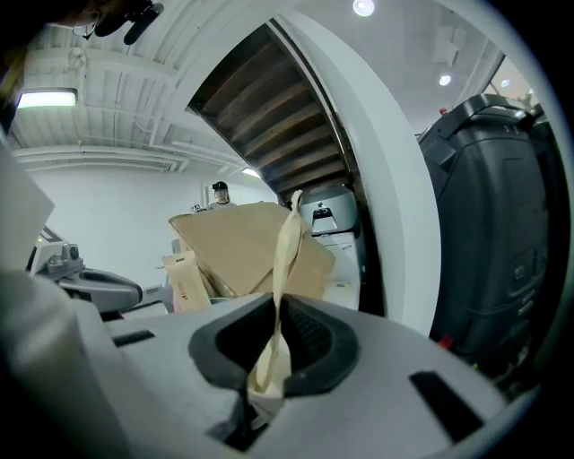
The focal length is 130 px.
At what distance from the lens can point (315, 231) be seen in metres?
1.189

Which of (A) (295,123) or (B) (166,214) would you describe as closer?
(A) (295,123)

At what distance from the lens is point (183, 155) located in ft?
6.066

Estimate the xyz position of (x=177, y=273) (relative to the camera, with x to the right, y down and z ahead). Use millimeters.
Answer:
(-148, 65, 160)

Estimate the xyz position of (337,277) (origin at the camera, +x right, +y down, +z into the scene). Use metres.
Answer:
(0.317, 0.274, 0.698)

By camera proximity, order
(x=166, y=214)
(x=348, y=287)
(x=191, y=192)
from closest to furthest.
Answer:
(x=348, y=287) → (x=166, y=214) → (x=191, y=192)

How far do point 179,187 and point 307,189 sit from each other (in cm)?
235.7

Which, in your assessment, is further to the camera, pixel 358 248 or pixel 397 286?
pixel 358 248

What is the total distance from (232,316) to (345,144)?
2.353 m

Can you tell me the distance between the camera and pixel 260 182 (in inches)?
147.27

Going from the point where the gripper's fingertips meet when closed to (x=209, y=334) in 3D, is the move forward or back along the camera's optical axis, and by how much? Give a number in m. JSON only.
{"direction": "back", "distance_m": 0.057}

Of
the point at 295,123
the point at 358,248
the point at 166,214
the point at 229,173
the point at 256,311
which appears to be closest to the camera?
the point at 256,311

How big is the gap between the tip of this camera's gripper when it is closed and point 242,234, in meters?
0.287

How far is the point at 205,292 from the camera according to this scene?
0.176 m

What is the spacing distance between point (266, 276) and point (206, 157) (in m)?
2.584

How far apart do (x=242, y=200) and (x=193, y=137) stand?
176.7 centimetres

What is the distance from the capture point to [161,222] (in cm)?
190.0

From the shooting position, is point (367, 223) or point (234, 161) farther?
point (234, 161)

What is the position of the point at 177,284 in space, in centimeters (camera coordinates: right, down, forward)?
(-14.8, 8.0, 15.7)

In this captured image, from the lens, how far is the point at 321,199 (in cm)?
111.6

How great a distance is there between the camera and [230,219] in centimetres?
40.1

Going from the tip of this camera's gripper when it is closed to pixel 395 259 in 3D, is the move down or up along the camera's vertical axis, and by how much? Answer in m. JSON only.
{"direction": "down", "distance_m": 0.049}

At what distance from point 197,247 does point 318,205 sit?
40.52 inches

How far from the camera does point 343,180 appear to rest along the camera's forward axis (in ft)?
6.286

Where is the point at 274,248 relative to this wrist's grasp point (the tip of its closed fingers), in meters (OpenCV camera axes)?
(-0.011, 0.006, 0.282)

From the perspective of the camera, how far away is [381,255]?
856 millimetres

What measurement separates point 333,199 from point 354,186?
1.114 m
